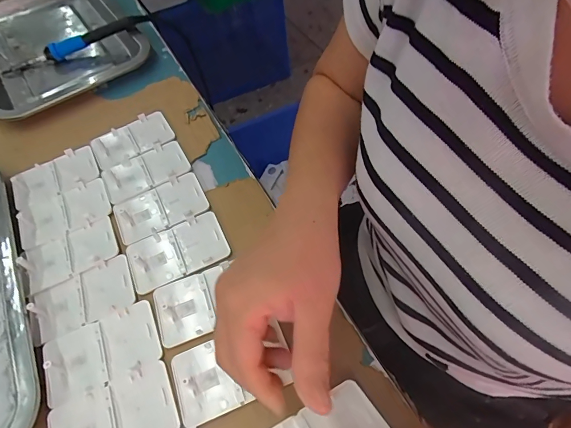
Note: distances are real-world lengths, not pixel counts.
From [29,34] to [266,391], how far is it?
672 mm

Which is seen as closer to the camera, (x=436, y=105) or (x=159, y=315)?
(x=436, y=105)

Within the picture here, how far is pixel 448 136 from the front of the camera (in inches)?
8.48

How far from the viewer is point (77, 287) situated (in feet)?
1.043

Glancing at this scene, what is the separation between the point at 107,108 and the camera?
46.4 centimetres

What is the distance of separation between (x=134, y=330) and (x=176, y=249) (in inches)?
3.00

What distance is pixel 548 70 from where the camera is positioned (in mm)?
164

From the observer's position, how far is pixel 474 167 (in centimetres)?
20.8

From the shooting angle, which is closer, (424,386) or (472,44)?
(472,44)

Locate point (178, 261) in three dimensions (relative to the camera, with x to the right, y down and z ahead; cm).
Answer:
(-9.5, 4.2, 32.4)

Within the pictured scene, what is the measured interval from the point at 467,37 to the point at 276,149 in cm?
96.7

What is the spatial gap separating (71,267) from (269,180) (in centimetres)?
86.9

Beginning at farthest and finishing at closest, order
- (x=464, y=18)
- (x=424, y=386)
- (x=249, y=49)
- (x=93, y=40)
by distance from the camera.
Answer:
1. (x=249, y=49)
2. (x=93, y=40)
3. (x=424, y=386)
4. (x=464, y=18)

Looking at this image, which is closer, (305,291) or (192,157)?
(305,291)

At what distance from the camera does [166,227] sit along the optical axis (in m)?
0.343

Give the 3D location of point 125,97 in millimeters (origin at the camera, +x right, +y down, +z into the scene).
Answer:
(-206, -150, 466)

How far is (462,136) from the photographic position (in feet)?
0.694

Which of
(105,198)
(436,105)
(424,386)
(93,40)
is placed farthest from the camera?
(93,40)

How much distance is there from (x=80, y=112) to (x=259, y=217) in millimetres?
285

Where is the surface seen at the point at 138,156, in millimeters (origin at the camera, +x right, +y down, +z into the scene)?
(-161, -63, 397)

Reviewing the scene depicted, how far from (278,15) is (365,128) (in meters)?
1.429

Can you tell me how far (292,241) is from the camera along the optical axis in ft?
0.733

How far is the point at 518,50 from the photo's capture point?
181mm
